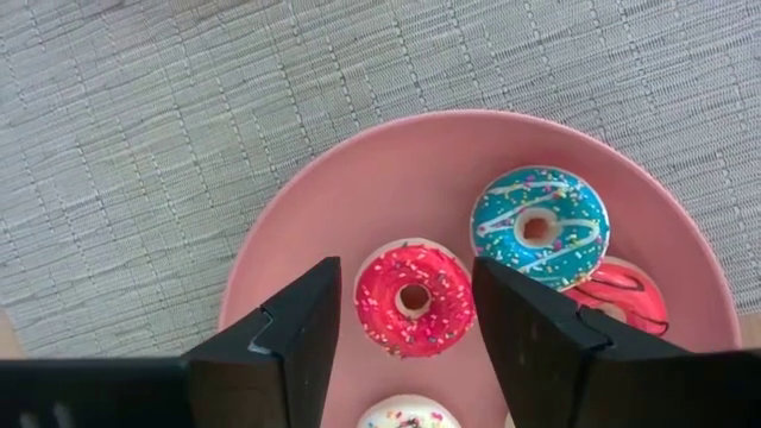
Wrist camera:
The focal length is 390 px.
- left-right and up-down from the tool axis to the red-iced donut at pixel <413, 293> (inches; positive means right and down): 0.1, 1.2
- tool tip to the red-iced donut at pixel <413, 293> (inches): 1.9
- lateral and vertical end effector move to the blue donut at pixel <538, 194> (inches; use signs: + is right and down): 1.9, -0.5
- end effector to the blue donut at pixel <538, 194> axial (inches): 1.6
